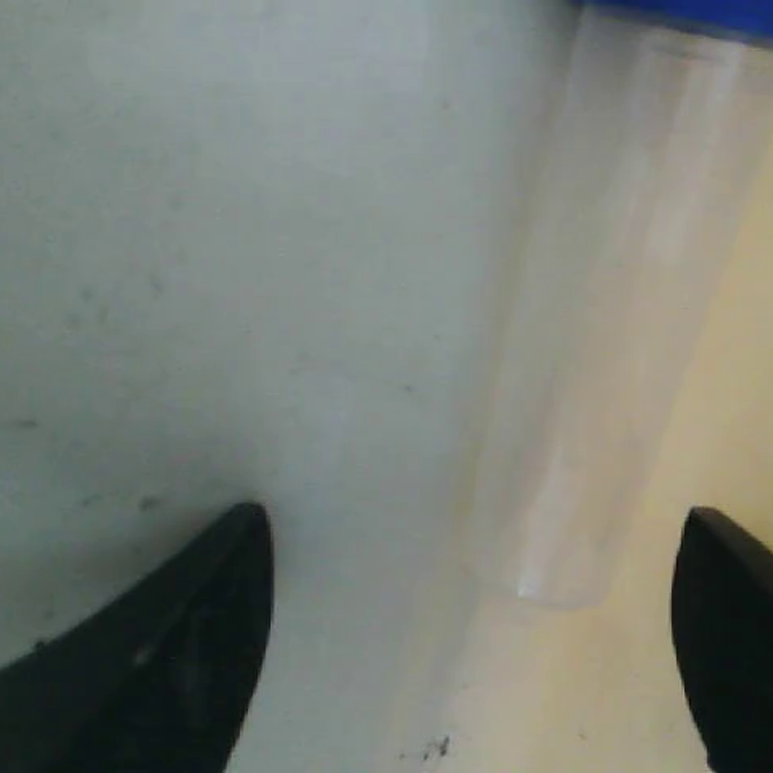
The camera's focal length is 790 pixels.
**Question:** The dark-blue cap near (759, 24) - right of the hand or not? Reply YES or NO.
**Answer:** YES.

